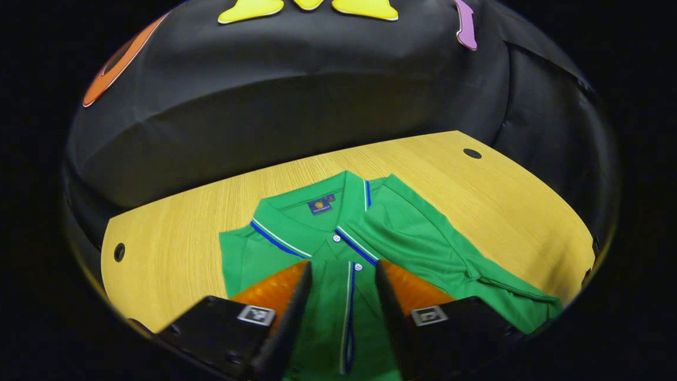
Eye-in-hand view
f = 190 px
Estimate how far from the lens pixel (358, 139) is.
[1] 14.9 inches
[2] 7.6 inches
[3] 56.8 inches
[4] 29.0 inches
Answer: [1]
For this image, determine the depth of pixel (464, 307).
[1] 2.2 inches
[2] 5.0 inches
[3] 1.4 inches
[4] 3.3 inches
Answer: [1]
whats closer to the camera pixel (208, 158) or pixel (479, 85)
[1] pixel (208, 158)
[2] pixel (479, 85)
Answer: [1]
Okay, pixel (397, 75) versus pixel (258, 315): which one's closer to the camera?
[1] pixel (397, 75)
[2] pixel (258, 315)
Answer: [2]
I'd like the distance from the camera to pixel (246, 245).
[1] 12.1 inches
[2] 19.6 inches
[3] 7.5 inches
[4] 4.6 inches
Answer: [3]
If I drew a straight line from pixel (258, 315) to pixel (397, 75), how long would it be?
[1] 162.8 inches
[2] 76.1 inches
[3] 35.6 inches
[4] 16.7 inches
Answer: [4]
